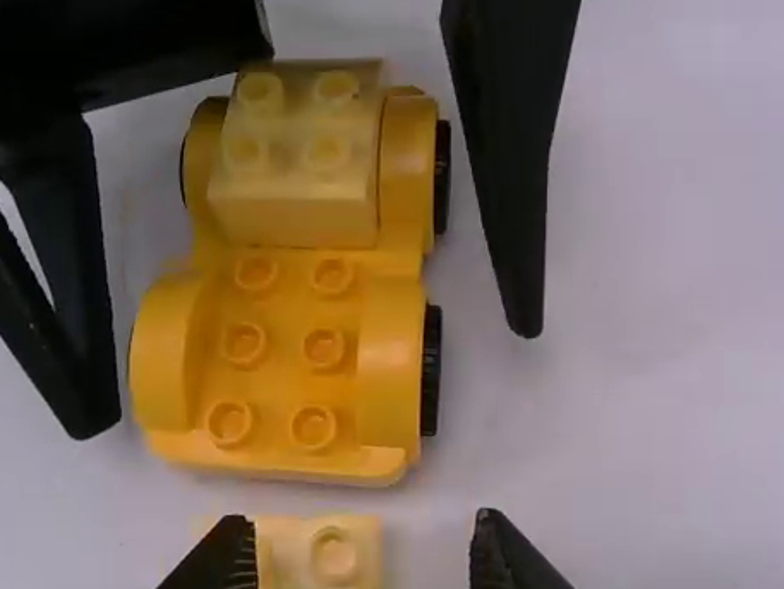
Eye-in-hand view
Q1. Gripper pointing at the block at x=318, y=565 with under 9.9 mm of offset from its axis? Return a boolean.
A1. False

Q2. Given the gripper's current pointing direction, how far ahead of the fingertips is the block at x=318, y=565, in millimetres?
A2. Around 15 mm

